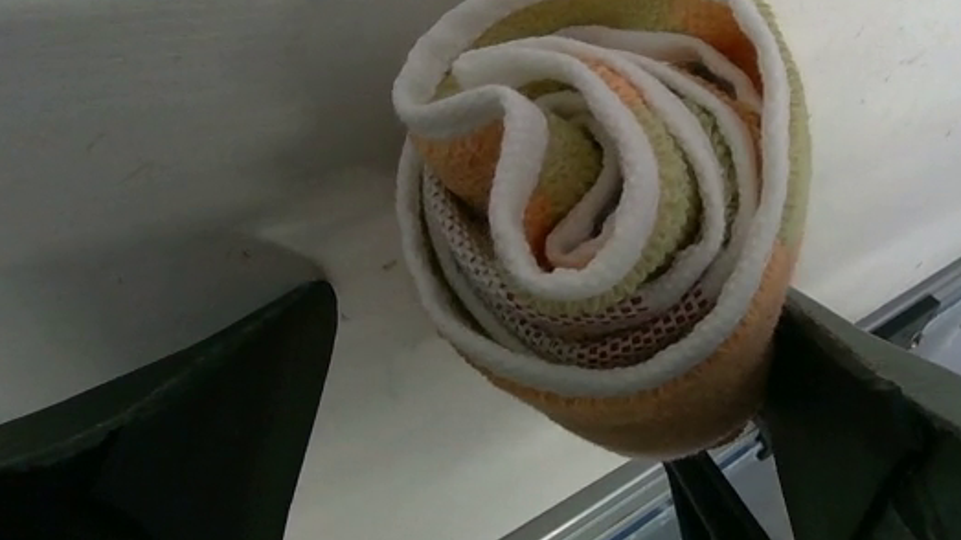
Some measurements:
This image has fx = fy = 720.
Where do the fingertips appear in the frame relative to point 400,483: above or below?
Above.
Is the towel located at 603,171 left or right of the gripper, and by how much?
11 millimetres to the right.
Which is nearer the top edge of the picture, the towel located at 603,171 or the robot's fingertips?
The towel located at 603,171.
